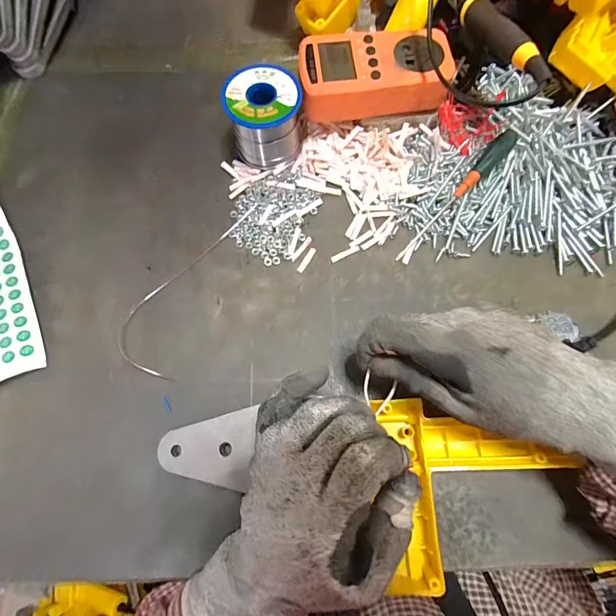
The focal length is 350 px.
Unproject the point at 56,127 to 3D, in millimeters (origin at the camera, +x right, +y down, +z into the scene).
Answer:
(-251, -180, 351)

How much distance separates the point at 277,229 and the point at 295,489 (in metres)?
0.22

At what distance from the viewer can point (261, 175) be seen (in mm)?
330

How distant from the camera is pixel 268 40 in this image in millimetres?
398

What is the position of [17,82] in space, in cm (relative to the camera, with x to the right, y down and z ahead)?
(-30.8, -23.9, 37.4)

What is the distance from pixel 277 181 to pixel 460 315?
212mm

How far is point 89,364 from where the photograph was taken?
0.933 ft

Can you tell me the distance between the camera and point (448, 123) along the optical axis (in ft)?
1.09

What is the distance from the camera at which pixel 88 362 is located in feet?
0.94

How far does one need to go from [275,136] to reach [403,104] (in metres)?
0.12

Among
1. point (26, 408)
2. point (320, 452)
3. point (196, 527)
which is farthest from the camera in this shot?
point (26, 408)

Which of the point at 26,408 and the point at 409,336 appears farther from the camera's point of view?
the point at 26,408

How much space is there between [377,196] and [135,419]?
0.910ft

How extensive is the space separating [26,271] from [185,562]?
0.27m

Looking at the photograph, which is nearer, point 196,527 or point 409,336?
point 409,336

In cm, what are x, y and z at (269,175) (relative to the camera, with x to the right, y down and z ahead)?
(-3.6, -12.5, 33.2)

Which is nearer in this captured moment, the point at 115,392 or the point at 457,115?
the point at 115,392

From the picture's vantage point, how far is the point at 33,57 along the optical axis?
0.37 meters

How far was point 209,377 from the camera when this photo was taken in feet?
0.92

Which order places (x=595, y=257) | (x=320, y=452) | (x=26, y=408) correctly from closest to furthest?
(x=320, y=452)
(x=26, y=408)
(x=595, y=257)

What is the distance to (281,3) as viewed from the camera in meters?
0.41

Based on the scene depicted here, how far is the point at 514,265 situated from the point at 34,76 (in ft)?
1.71

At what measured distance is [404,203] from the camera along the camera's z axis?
1.063 ft
